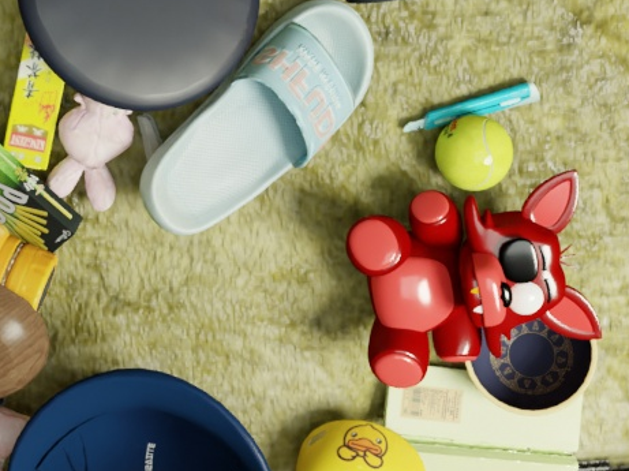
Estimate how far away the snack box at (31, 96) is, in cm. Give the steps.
Opposite edges: (25, 37), (43, 171)
True span ≈ 11.4 cm
Apparent span = √((43 − 25)² + (171 − 37)²) = 135 px
Focal length ≈ 1250 px
Distance = focal length × true span ÷ apparent span = 1250 × 11.4 ÷ 135 = 105.6 cm
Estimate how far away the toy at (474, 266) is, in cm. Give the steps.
Opposite edges: (346, 250), (577, 203)
True span ≈ 19.9 cm
Apparent span = √((577 − 346)² + (250 − 203)²) = 236 px
Distance = focal length × true span ÷ apparent span = 1250 × 19.9 ÷ 236 = 105.4 cm
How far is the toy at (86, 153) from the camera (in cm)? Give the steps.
Opposite edges: (95, 100), (65, 197)
True span ≈ 8.6 cm
Apparent span = √((95 − 65)² + (197 − 100)²) = 102 px
Distance = focal length × true span ÷ apparent span = 1250 × 8.6 ÷ 102 = 105.4 cm
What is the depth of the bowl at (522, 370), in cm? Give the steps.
Opposite edges: (467, 364), (591, 364)
True span ≈ 11.1 cm
Apparent span = 591 − 467 = 124 px
Distance = focal length × true span ÷ apparent span = 1250 × 11.1 ÷ 124 = 111.9 cm
